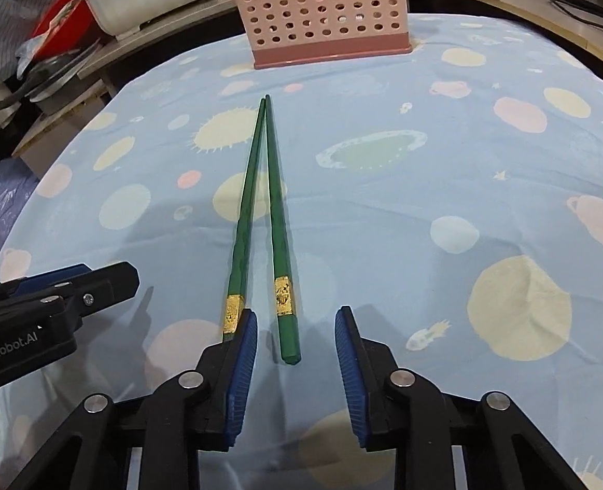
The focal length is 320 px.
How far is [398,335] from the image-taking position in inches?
4.85

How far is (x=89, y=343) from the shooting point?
15.1 cm

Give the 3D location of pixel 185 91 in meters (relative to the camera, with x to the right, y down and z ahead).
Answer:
(-0.141, -0.187, 0.341)

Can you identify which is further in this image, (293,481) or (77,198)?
(77,198)

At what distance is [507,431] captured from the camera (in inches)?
2.12

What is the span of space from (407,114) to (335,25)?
0.155m

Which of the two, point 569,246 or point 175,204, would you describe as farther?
point 175,204

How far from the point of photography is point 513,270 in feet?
0.415

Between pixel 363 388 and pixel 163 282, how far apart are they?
0.130 m

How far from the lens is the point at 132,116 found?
337 mm

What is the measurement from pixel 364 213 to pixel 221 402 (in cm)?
12.2

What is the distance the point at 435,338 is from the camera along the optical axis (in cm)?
11.8

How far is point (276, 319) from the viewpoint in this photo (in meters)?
0.140

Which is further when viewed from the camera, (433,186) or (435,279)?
(433,186)

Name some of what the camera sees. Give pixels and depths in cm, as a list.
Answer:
- tablecloth (450, 180): 16.7 cm

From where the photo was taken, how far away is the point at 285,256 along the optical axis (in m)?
0.157

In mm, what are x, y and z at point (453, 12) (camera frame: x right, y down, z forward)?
(344, -520, 521)

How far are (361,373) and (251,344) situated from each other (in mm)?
40
